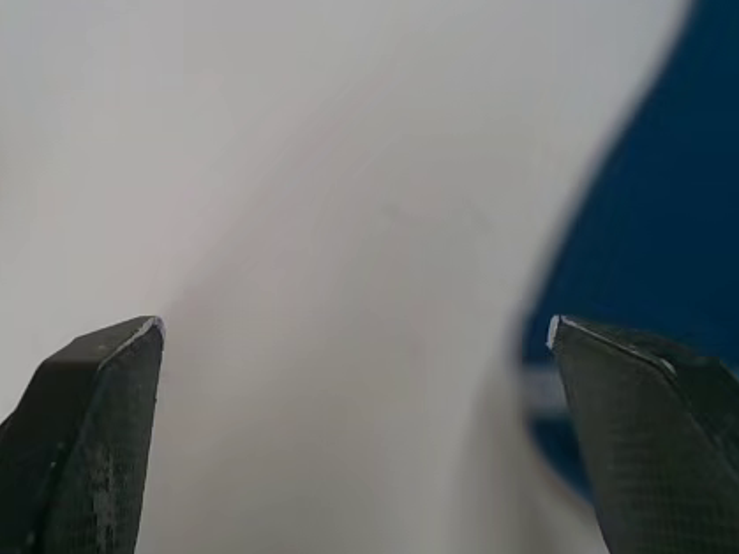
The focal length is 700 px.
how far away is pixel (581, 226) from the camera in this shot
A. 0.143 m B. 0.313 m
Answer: A
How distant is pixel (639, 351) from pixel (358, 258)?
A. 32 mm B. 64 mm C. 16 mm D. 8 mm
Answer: B
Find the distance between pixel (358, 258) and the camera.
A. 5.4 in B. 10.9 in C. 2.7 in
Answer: A
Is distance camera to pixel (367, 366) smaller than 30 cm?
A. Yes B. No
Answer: A
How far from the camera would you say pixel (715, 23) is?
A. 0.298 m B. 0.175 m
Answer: B
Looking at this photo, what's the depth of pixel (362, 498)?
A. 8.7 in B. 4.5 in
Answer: B
